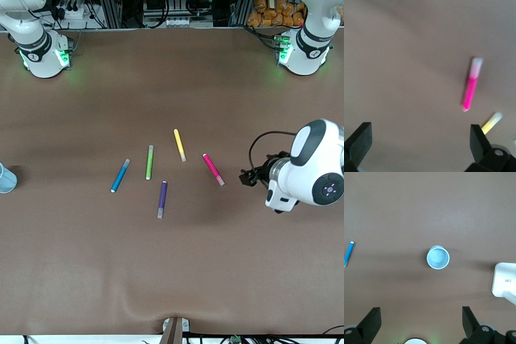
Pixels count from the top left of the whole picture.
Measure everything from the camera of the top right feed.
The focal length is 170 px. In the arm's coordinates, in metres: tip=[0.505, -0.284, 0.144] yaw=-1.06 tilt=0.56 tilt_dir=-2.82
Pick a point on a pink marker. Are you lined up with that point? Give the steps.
Pink marker: pixel (471, 84)
Going straight down, the gripper lands at: (435, 54)
Offset right in the image ≈ 0.068 m
Offset up in the image ≈ -0.056 m
Image right, in the arm's axes = (cos(yaw), sin(yaw)) = (cos(-1.06), sin(-1.06)) = (0.489, -0.872)
Image up, in the arm's axes = (-sin(yaw), cos(yaw)) = (0.872, 0.489)
Move = offset right * image right + offset up * image up = 0.068 * (0.489, -0.872) + (-0.056) * (0.872, 0.489) = (-0.016, -0.087) m
New position = tip + move = (0.505, -0.284) + (-0.016, -0.087) = (0.489, -0.371) m
Distance to move = sqrt((-0.016)^2 + (-0.087)^2) = 0.088 m
Lined up (within 0.02 m)? 0.088 >= 0.02, so no
